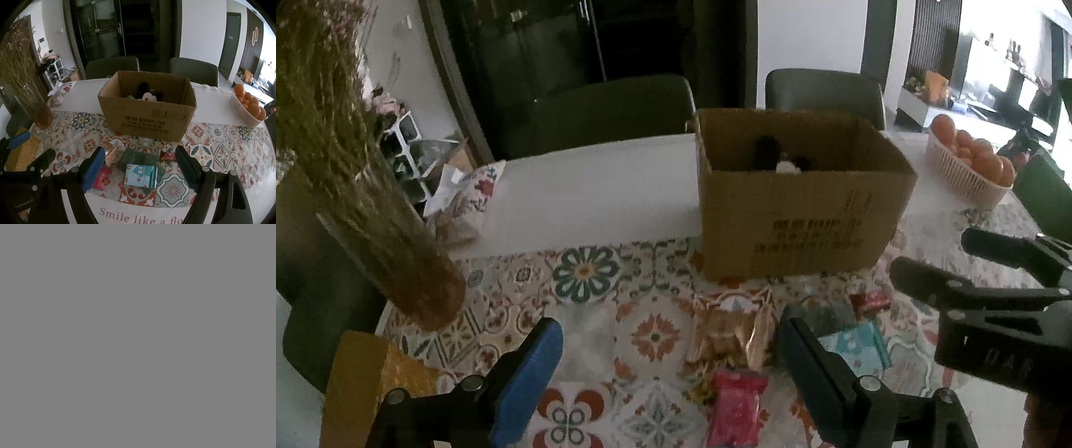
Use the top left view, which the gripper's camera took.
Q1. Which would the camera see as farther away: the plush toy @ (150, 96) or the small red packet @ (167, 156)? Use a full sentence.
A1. Comparing the small red packet @ (167, 156) and the plush toy @ (150, 96), the more distant object is the plush toy.

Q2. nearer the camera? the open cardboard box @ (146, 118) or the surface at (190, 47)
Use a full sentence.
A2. Between the surface at (190, 47) and the open cardboard box @ (146, 118), the nearer to the camera turns out to be the open cardboard box @ (146, 118).

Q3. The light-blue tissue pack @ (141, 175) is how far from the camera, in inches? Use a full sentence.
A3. The light-blue tissue pack @ (141, 175) is at a depth of 8.4 in.

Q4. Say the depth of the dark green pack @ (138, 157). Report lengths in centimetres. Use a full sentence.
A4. Along the camera's viewing axis, the dark green pack @ (138, 157) is 26.7 cm out.

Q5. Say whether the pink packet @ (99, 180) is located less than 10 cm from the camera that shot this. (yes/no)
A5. no

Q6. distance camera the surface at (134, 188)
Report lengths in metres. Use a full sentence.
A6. The depth of the surface at (134, 188) is 0.236 m.

